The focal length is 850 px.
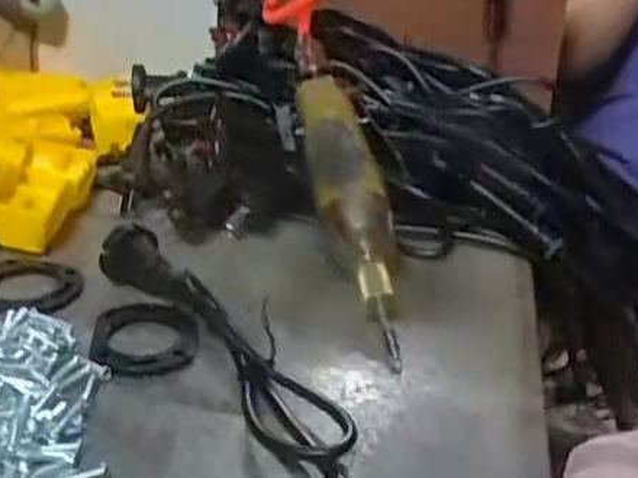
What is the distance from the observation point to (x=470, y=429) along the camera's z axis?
14.14 inches

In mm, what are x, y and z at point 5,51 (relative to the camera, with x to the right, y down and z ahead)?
(-260, -155, 697)

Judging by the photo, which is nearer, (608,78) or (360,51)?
(360,51)

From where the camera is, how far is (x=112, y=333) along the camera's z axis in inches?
16.20

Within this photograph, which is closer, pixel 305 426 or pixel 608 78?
pixel 305 426

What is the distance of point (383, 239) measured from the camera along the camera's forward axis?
45.6cm

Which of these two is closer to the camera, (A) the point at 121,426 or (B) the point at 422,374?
(A) the point at 121,426

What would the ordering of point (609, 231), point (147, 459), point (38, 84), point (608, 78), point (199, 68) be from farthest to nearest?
point (608, 78) > point (38, 84) > point (199, 68) > point (609, 231) > point (147, 459)

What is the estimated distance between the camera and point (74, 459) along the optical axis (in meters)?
0.328

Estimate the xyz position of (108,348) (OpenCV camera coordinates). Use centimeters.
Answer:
(-10.0, 5.2, 39.9)

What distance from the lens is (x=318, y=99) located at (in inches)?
19.94

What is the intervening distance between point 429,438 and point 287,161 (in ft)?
0.685

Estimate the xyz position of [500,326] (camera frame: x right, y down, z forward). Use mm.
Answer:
(98, 47, 461)

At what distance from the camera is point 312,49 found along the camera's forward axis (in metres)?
0.559

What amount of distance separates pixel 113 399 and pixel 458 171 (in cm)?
28.1

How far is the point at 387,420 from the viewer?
366 millimetres

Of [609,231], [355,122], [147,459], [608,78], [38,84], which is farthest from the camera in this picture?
[608,78]

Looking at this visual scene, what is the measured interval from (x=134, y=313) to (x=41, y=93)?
354 mm

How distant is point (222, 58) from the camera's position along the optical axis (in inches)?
23.22

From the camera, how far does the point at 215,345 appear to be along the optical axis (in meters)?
0.405

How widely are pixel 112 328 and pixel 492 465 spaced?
0.629 feet

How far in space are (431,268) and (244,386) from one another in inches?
6.66

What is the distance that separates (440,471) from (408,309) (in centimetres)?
12.1
